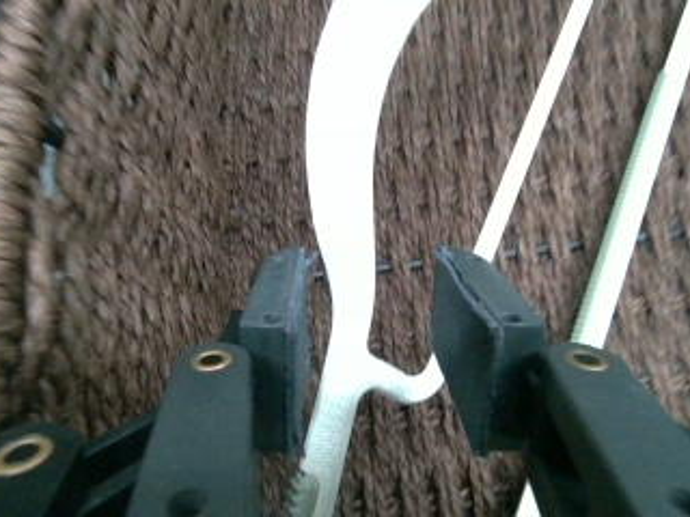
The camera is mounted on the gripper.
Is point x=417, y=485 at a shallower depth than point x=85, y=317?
no
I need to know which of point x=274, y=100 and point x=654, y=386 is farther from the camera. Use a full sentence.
Comparing point x=274, y=100 with point x=654, y=386, the object at greater depth is point x=274, y=100.
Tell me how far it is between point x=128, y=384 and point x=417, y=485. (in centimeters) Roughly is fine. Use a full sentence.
The vector from point x=128, y=384 to point x=417, y=485 has a length of 11 cm.
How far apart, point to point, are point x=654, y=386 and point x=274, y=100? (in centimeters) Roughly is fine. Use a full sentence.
The distance of point x=654, y=386 from point x=274, y=100 is about 18 cm.
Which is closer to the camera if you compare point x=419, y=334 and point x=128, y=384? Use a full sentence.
In the comparison between point x=419, y=334 and point x=128, y=384, the closer to the camera is point x=128, y=384.
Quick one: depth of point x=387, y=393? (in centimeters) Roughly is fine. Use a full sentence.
From the viewpoint of this photo, point x=387, y=393 is 17 cm away.
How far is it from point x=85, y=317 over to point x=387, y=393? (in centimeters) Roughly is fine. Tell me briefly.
Straight-line distance, point x=85, y=317 to point x=387, y=393: 11 cm.
